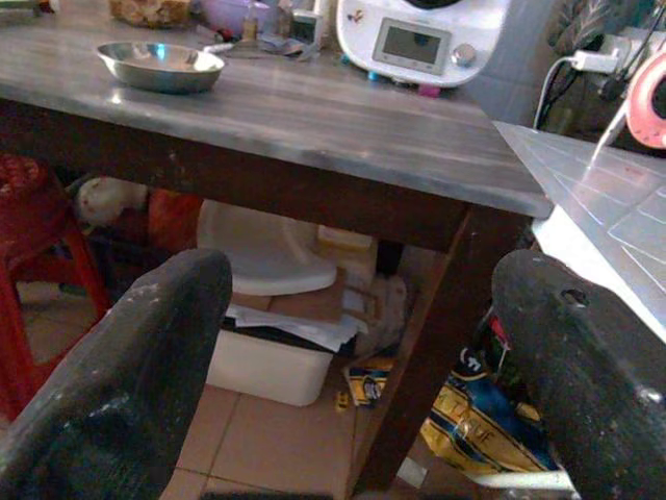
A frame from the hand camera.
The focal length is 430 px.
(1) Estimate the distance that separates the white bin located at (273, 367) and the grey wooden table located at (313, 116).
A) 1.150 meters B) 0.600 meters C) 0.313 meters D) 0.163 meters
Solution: B) 0.600 meters
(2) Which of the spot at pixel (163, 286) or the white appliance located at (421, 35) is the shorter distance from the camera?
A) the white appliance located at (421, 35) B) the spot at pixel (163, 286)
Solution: B) the spot at pixel (163, 286)
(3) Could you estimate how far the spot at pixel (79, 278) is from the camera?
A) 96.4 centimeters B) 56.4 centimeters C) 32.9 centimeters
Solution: A) 96.4 centimeters
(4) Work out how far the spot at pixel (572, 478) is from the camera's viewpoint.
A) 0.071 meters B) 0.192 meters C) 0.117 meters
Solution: A) 0.071 meters
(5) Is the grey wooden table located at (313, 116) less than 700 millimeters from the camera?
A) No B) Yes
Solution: B) Yes
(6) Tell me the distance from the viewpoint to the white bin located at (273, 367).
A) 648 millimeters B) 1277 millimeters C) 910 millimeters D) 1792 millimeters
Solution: C) 910 millimeters
